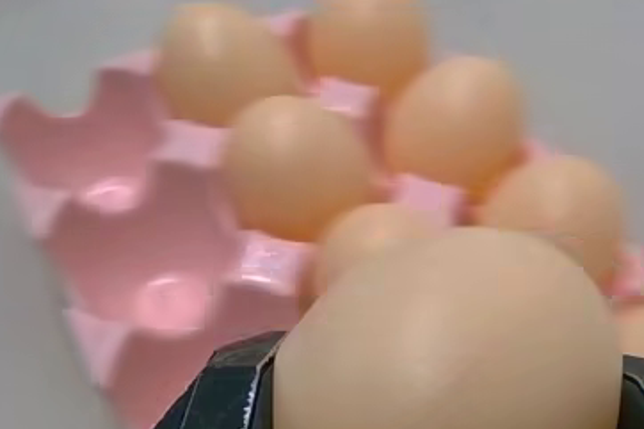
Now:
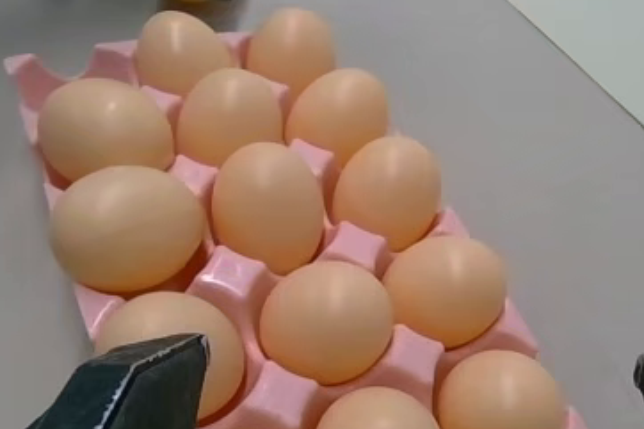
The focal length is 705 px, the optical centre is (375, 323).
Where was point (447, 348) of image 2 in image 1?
out of view
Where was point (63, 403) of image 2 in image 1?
on the gripper
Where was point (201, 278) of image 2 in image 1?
moved
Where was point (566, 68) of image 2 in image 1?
out of view
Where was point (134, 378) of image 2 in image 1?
on the gripper
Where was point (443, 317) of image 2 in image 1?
out of view
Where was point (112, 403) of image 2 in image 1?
on the gripper
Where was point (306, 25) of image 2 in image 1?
out of view
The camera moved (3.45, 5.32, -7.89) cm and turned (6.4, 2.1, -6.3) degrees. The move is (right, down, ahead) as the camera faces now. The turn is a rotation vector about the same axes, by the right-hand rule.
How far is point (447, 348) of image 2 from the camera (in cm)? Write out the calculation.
Same point in image 1: out of view, so can't triangulate
Depth by eye ≈ 24.2 cm
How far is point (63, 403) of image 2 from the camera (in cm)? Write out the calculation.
Same point in image 1: it moves with the camera, so can't triangulate
Depth by eye ≈ 6.8 cm
